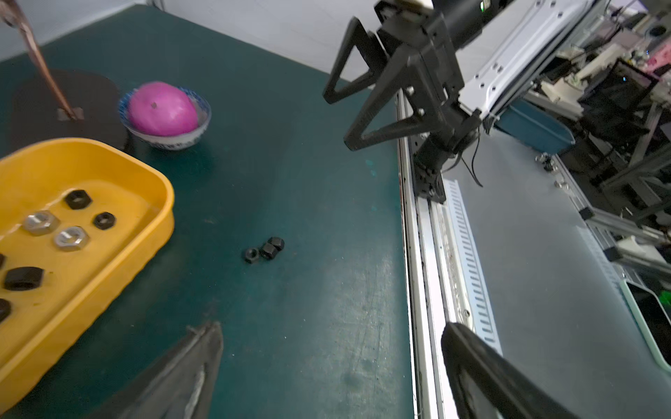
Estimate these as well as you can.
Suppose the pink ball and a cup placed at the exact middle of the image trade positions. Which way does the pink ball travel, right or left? right
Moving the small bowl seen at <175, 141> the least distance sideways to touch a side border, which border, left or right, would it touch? left
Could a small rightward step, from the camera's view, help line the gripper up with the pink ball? no
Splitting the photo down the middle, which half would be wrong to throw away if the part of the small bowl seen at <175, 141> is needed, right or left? left
